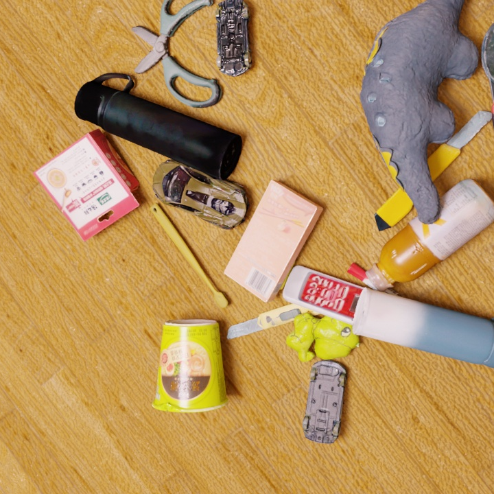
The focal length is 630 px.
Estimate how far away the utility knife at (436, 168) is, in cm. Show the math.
Edges: (489, 111), (377, 227)
Physical size across the line of sight ≈ 21.7 cm
Apparent size = sqrt((489 - 377)^2 + (227 - 111)^2) = 161 px
Distance from the camera = focal length * physical size / apparent size = 630 * 21.7 / 161 = 84.9 cm
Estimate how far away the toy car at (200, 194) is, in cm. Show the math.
Edges: (153, 178), (247, 211)
Physical size across the line of sight ≈ 14.5 cm
Apparent size = sqrt((247 - 153)^2 + (211 - 178)^2) = 100 px
Distance from the camera = focal length * physical size / apparent size = 630 * 14.5 / 100 = 91.3 cm
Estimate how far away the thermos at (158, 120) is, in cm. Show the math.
Edges: (82, 86), (237, 163)
Physical size across the line of sight ≈ 24.9 cm
Apparent size = sqrt((237 - 82)^2 + (163 - 86)^2) = 173 px
Distance from the camera = focal length * physical size / apparent size = 630 * 24.9 / 173 = 90.7 cm
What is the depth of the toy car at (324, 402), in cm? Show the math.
Edges: (331, 360), (318, 442)
Physical size across the line of sight ≈ 12.1 cm
Apparent size = sqrt((331 - 318)^2 + (442 - 360)^2) = 83 px
Distance from the camera = focal length * physical size / apparent size = 630 * 12.1 / 83 = 91.8 cm
